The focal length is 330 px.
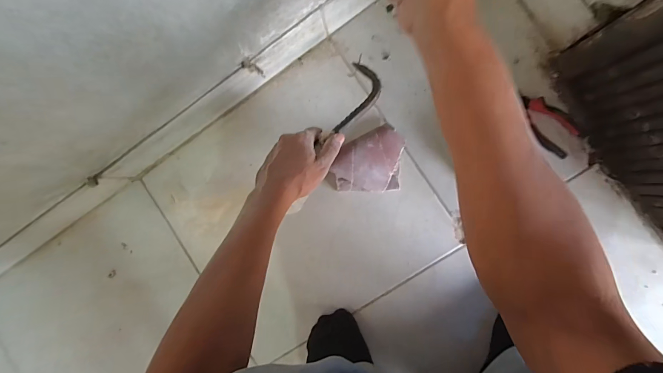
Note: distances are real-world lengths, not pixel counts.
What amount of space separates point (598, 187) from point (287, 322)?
524 millimetres

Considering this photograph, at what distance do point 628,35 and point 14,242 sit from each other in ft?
2.88

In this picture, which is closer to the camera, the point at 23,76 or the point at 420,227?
the point at 23,76

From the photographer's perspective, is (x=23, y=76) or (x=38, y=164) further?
(x=38, y=164)

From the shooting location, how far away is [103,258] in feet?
1.89

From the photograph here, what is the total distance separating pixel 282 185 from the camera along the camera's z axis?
1.336 feet

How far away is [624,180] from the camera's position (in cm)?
48.9

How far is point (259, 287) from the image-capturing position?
373 mm

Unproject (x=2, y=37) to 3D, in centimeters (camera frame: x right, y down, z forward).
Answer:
(-22.8, -10.4, 22.7)

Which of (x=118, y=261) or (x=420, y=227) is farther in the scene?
(x=118, y=261)

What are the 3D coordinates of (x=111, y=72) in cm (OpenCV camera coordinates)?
(-21.7, -11.2, 32.2)

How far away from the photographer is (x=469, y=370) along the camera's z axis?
1.640ft

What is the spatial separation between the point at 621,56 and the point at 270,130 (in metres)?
0.47

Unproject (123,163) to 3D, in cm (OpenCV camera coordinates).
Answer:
(-31.4, -3.5, 49.3)

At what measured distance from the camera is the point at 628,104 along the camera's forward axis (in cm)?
40.8

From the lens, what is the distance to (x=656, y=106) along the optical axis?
379 millimetres

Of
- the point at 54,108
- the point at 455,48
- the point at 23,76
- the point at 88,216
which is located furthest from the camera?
the point at 88,216

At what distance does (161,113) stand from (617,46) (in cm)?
56.7

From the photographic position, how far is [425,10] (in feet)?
0.80

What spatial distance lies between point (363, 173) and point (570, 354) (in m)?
0.34

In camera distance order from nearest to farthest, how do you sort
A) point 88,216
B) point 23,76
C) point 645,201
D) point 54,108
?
point 23,76 → point 54,108 → point 645,201 → point 88,216

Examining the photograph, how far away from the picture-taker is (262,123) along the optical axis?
549 millimetres

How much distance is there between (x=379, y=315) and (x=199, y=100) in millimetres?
427
